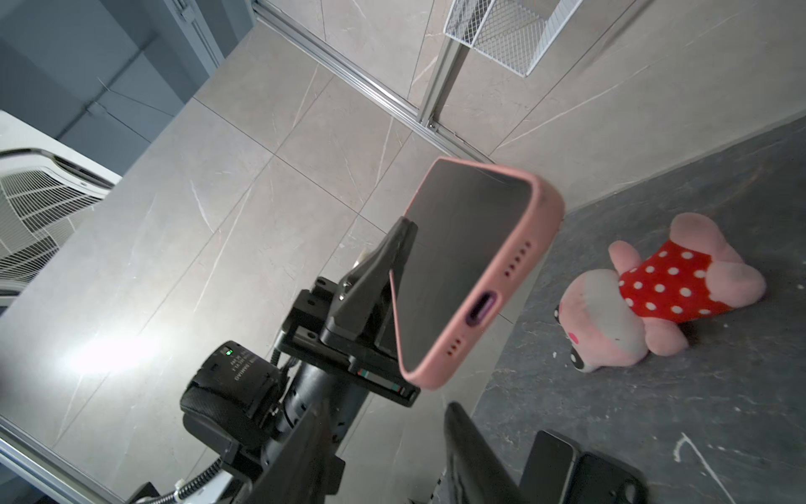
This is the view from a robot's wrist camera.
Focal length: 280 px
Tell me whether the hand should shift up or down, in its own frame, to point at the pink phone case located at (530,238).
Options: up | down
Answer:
up
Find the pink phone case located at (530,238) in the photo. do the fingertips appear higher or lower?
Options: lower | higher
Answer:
lower
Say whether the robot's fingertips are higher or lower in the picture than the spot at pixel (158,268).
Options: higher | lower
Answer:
lower
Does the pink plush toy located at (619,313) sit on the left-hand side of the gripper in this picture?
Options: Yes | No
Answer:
No
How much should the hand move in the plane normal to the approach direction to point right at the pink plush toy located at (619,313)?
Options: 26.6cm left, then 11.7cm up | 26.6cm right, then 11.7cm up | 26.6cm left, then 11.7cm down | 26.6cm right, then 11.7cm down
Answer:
26.6cm right, then 11.7cm down
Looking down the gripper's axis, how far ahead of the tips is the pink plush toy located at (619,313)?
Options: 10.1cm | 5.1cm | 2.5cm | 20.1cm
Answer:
20.1cm
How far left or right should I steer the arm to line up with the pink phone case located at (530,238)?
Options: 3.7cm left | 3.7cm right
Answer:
3.7cm right
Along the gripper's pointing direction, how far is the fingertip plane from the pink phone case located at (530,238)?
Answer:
0.5cm
